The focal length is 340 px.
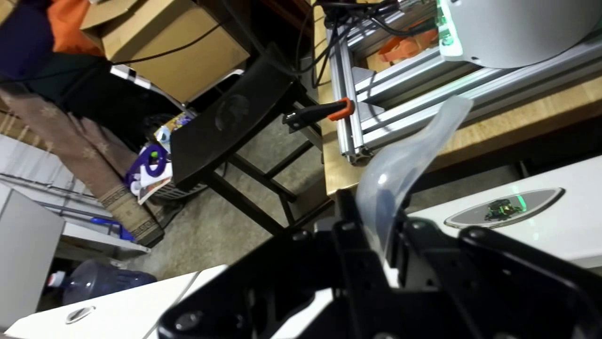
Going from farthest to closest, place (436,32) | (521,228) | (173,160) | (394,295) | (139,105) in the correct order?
(139,105) > (173,160) > (436,32) > (521,228) > (394,295)

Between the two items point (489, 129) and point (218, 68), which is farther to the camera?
point (218, 68)

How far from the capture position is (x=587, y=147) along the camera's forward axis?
436mm

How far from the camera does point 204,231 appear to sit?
2.136 meters

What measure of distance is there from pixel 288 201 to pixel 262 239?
0.239 meters

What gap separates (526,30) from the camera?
0.361 metres

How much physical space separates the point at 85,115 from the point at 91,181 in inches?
24.49

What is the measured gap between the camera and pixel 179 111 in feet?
9.353

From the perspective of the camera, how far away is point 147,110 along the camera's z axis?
2.822 metres

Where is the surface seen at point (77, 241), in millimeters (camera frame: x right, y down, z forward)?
(-1489, 462, 2277)

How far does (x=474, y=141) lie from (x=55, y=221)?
7.880ft

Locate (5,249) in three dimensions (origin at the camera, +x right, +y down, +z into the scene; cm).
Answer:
(-145.7, 38.1, 168.9)

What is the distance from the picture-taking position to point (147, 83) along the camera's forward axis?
2.144 m

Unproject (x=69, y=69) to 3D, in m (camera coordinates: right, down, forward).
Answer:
(-1.676, -0.729, 2.471)

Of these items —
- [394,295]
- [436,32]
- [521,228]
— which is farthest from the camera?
[436,32]

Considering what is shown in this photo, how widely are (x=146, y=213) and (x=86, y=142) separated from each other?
0.891 m

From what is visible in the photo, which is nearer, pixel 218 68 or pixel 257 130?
pixel 257 130

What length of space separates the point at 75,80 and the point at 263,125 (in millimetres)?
2259

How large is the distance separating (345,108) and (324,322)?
1.486 ft

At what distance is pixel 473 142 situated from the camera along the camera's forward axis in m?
0.428

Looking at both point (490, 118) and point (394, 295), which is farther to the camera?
point (490, 118)

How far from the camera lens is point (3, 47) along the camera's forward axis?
2.219 meters

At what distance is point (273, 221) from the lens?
4.235 feet
